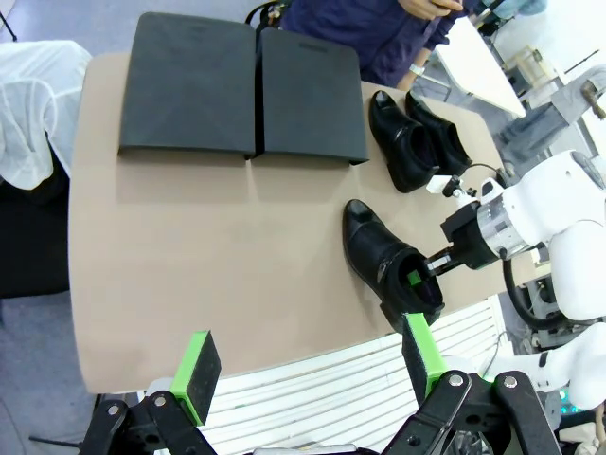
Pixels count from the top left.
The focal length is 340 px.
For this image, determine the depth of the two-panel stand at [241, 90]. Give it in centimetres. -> Maybe 52.4 centimetres.
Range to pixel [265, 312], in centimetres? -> Pixel [265, 312] sits about 52.6 centimetres away.
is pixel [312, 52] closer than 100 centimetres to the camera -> yes
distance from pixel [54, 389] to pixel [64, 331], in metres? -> About 0.241 metres, straight-line.
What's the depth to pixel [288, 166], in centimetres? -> Roughly 62.8 centimetres.
